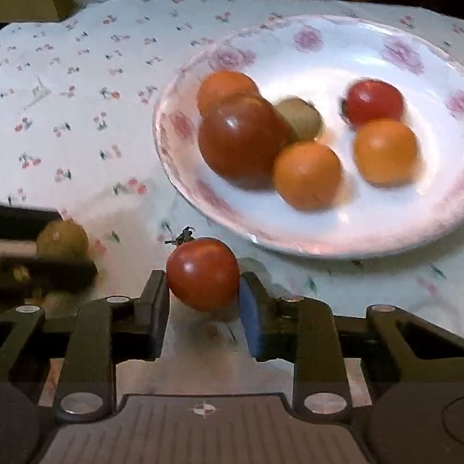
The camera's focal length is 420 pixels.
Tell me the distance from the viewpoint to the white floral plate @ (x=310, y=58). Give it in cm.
25.9 cm
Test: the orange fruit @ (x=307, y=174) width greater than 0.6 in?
yes
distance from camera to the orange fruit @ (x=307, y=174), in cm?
17.4 cm
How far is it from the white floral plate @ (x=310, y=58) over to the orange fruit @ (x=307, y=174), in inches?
4.6 in
